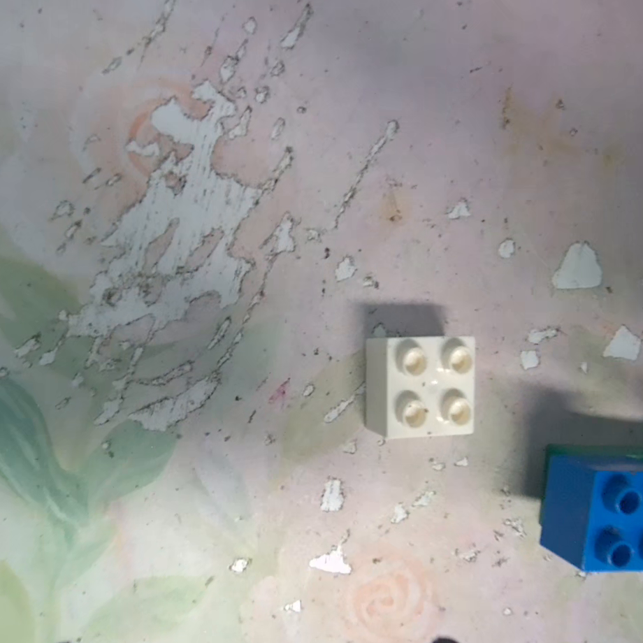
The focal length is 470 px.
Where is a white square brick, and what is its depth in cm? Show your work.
Pixel: (422, 386)
Opposite edges: (365, 387), (474, 387)
Apparent span = 474 - 365 = 109 px
Real span ≈ 3.6 cm
Depth = focal length · real span / apparent span = 470 · 3.6 / 109 = 15.5 cm
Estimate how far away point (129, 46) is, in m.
0.152
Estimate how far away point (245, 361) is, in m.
0.166
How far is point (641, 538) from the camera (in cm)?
15.6
